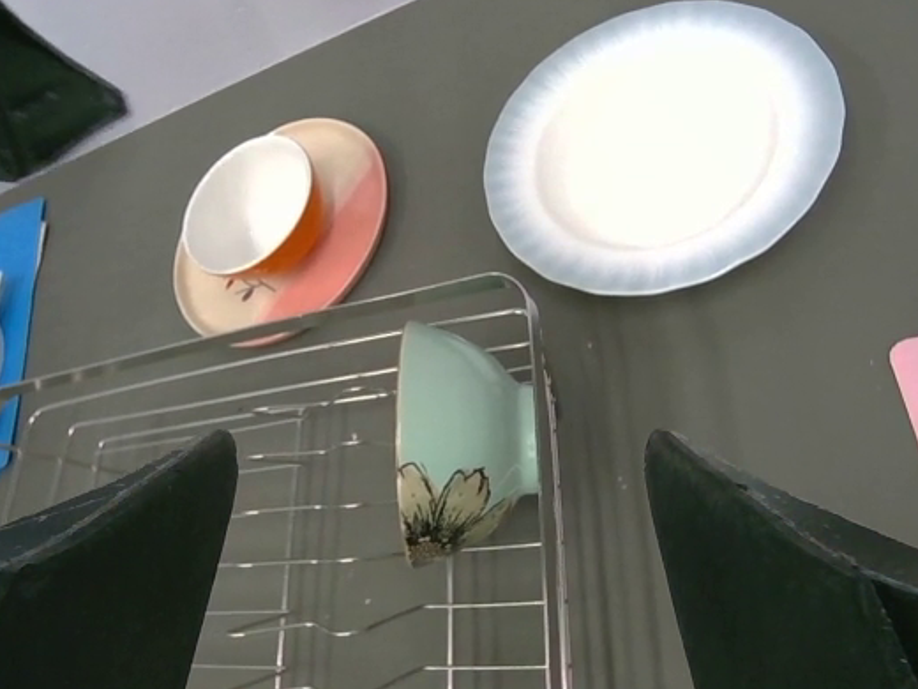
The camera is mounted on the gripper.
Compared with the spot now at the image centre, does the white plate seen at (662, 149) slip out of the picture later or earlier when the camera turns left? Return JSON.

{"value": "earlier"}

Ignoring the half of the frame that the white plate seen at (662, 149) is missing from, which half remains to look at, left or right? Return JSON.

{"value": "right"}

